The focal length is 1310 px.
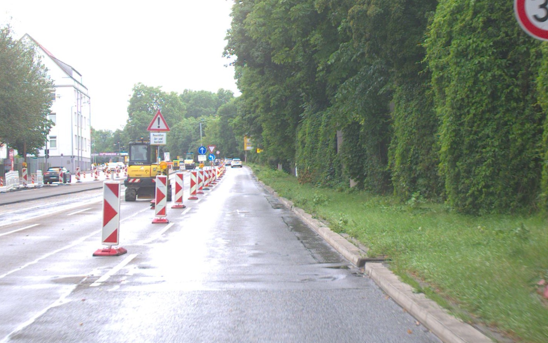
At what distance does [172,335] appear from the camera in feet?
39.5

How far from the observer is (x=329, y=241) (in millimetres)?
28108

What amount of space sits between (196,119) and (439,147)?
48.5 feet

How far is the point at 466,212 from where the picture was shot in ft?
88.1

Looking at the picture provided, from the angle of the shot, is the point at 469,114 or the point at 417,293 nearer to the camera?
the point at 417,293

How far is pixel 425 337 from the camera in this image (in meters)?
11.5

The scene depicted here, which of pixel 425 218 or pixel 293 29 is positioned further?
pixel 293 29

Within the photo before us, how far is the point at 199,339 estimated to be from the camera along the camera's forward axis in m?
11.8

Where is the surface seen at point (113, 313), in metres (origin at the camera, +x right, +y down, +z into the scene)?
(-1.68, 1.48, 13.74)

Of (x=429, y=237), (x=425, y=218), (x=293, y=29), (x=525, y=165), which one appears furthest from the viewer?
(x=293, y=29)

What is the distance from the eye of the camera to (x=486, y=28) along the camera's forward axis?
86.4 feet

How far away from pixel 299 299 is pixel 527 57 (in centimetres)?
1215

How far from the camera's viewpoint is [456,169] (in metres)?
26.9

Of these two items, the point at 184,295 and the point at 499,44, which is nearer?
the point at 184,295

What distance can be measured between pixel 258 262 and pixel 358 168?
32.8 metres

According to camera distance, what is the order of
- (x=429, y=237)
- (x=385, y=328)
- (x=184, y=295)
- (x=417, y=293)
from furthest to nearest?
1. (x=429, y=237)
2. (x=184, y=295)
3. (x=417, y=293)
4. (x=385, y=328)

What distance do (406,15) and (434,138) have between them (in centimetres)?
332

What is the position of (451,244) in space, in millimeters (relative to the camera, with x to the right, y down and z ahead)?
(2703, 1106, 19880)

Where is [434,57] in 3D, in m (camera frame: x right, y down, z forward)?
(3.94, -2.78, 32.04)

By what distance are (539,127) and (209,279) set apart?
980cm

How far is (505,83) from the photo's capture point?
26.0m

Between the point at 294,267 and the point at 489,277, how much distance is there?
650 cm

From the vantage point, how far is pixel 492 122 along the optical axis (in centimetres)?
2632
